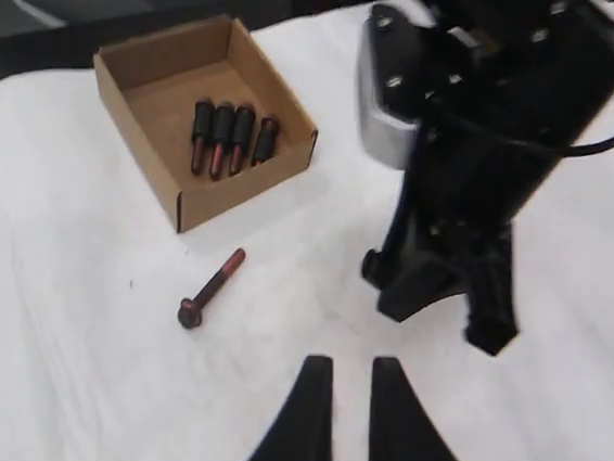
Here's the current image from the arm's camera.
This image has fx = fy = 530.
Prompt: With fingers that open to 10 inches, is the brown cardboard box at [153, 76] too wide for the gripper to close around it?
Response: Nope.

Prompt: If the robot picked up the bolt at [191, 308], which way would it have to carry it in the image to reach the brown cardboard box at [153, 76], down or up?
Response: Up.

